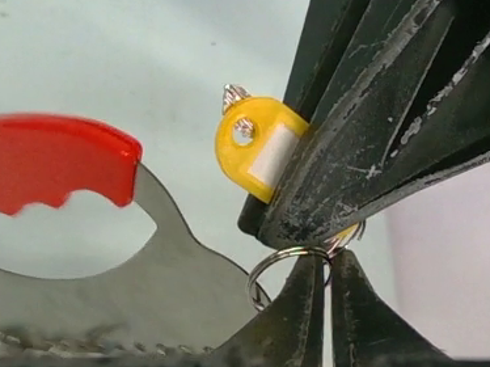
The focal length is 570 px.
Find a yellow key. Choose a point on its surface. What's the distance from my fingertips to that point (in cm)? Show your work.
Where the fingertips would meet: at (328, 260), depth ~ 14.9 cm
Yellow key: at (254, 156), depth ~ 13.2 cm
Ahead = object depth - fingertip depth = 13.2 - 14.9 = -1.7 cm
Right of the fingertips ~ -1.7 cm
Down from the fingertips ~ -2.6 cm
Distance = sqrt(ahead**2 + right**2 + down**2) = sqrt((-1.7)**2 + (-1.7)**2 + (-2.6)**2) = 3.5 cm
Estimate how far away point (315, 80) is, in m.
0.145
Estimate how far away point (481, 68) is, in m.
0.151
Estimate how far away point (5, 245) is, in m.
0.304
